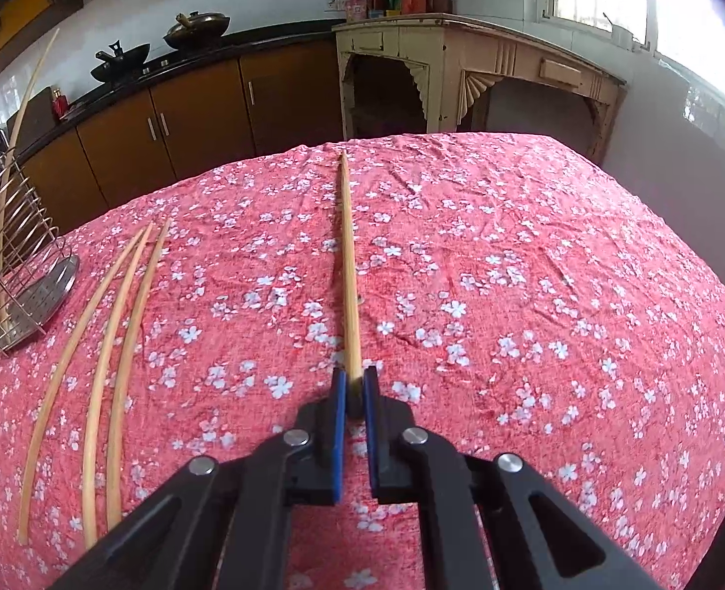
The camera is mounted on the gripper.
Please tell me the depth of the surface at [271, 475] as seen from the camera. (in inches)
Approx. 2.5 in.
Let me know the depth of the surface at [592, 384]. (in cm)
Approx. 12.2 cm.
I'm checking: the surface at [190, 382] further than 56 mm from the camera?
Yes.
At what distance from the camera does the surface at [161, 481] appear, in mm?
Approx. 93 mm.
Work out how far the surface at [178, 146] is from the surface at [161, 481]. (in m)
Approx. 1.340 m.
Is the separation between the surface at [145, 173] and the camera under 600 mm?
No.
